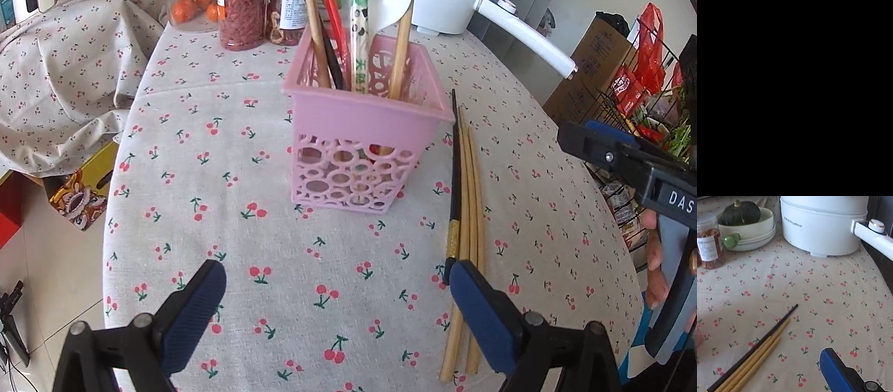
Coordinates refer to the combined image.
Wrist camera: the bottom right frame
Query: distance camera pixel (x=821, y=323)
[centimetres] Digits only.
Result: 27.8
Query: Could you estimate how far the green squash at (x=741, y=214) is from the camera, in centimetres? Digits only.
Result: 36.9
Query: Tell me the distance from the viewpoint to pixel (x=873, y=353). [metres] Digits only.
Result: 0.242
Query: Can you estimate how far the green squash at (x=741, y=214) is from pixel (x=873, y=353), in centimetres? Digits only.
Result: 39.0
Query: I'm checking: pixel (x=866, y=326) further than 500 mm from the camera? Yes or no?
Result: No
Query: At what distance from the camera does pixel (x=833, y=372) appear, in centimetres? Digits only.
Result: 9.4
